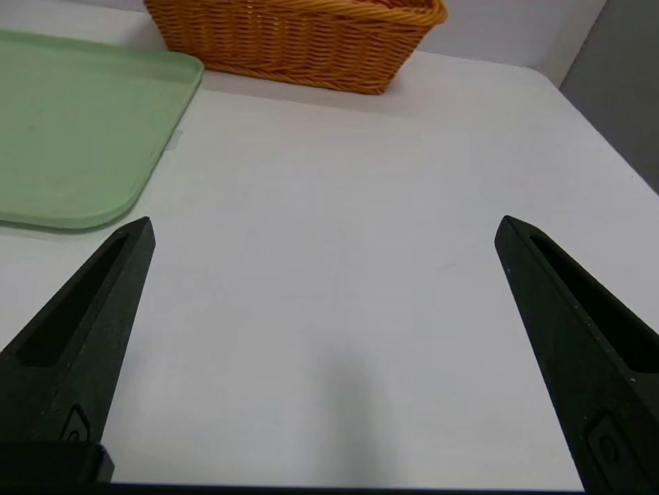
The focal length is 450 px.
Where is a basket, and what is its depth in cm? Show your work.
Pixel: (325, 43)
Opposite edges: (167, 47), (416, 47)
Size in the image = 416 - 167 = 249 px
True size ~ 24.0 cm
Depth = focal length * true size / size in the image = 450 * 24.0 / 249 = 43.4 cm
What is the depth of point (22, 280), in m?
0.230
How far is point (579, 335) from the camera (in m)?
0.082
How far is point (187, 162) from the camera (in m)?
0.328
